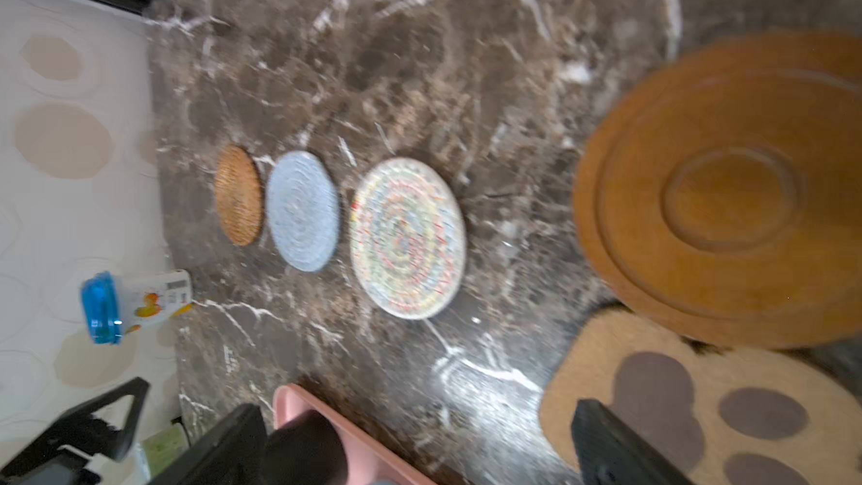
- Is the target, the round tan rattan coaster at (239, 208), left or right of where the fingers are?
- Left
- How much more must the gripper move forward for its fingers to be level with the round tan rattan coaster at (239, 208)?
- About 0.287 metres
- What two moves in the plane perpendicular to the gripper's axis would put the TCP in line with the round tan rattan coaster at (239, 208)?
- Left 0.201 metres and down 0.057 metres
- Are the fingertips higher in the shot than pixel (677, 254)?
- No
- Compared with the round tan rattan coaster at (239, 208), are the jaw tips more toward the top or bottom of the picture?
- Bottom
